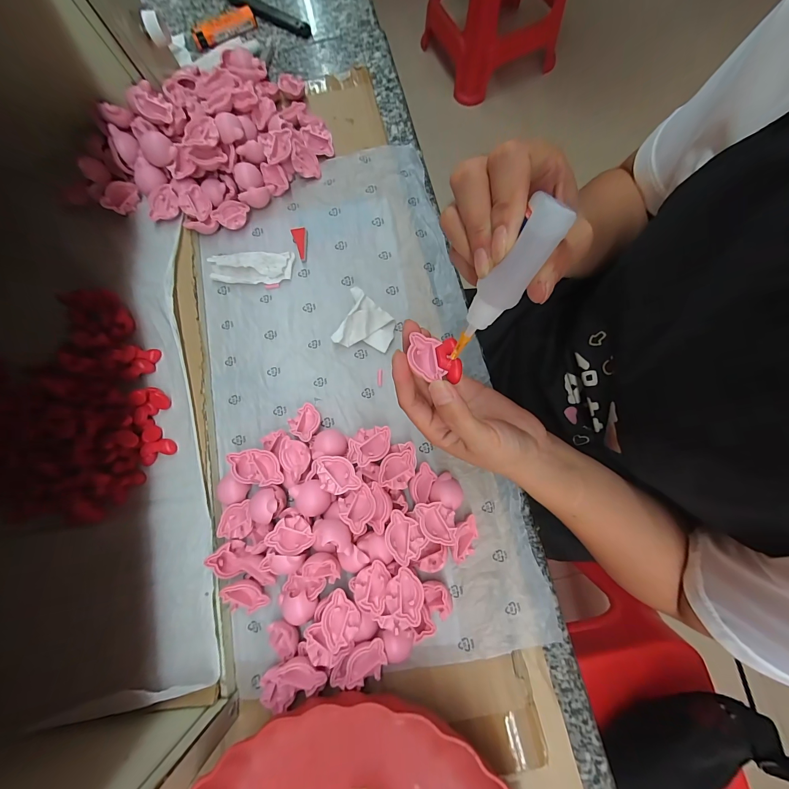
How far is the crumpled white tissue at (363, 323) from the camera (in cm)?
30.7
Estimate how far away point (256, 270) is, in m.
0.33
